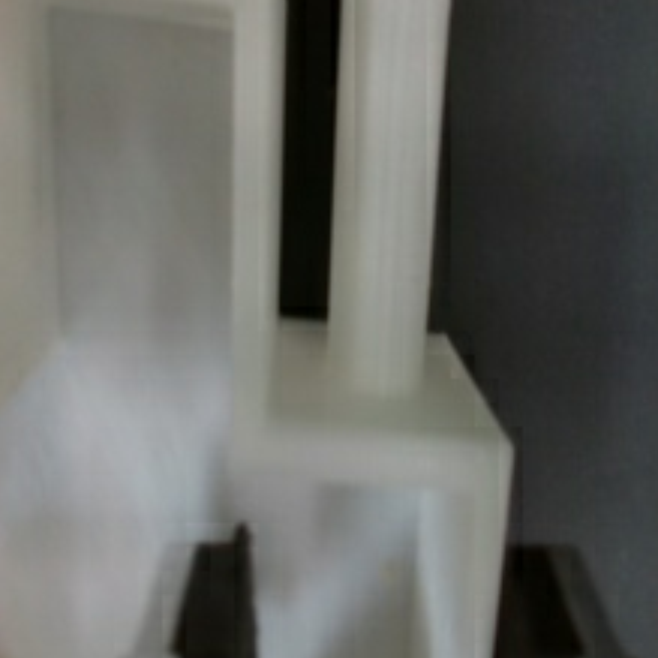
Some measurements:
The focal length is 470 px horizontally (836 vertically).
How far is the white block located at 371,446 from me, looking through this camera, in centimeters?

5.8

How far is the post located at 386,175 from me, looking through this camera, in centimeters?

6.4

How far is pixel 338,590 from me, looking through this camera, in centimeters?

9.0

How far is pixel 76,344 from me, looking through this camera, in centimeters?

8.1

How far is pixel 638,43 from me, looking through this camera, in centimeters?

8.0

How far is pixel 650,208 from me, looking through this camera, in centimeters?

8.5

